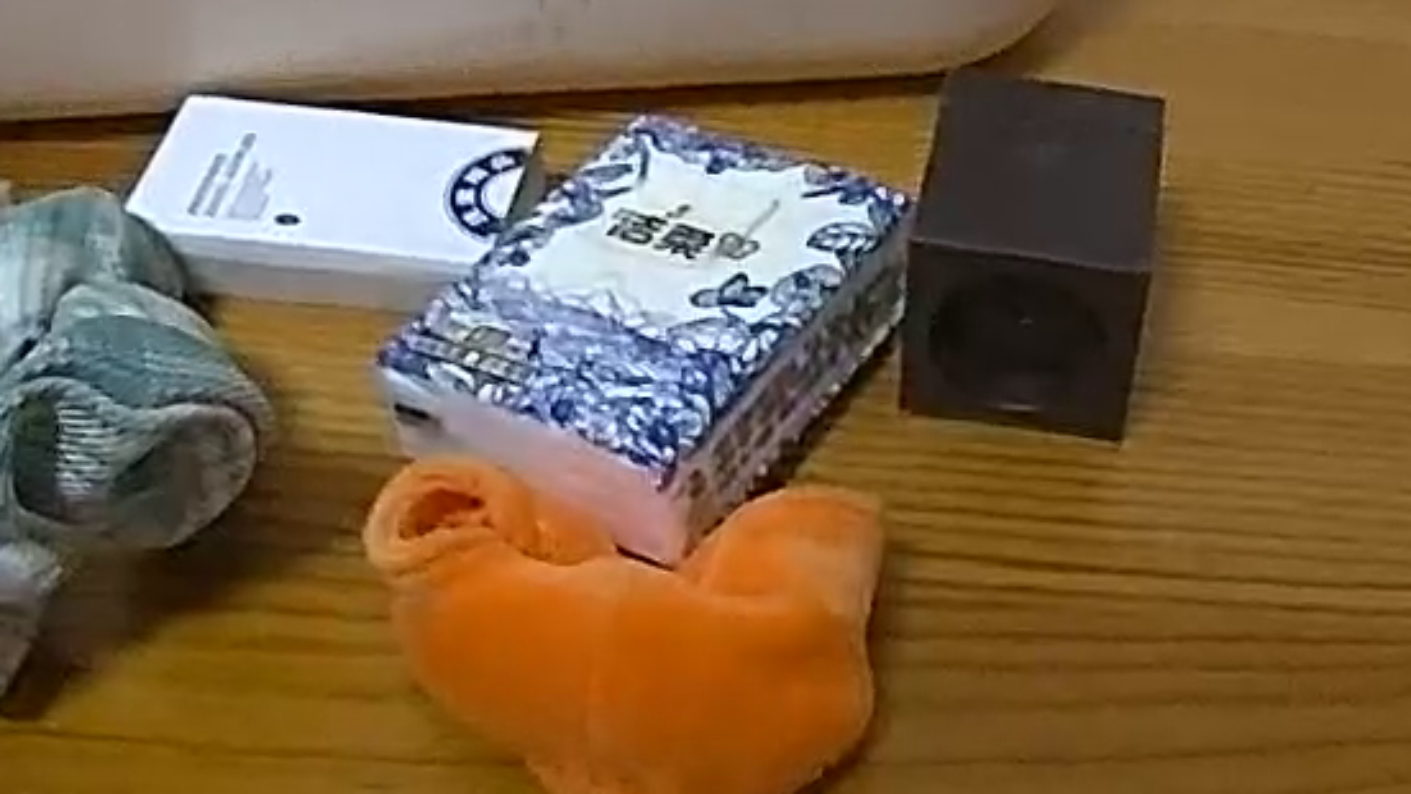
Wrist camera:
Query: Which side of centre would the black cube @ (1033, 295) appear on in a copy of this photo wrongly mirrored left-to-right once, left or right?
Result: left
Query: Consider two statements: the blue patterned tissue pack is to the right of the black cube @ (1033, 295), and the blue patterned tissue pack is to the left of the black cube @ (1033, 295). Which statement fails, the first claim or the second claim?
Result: the first claim
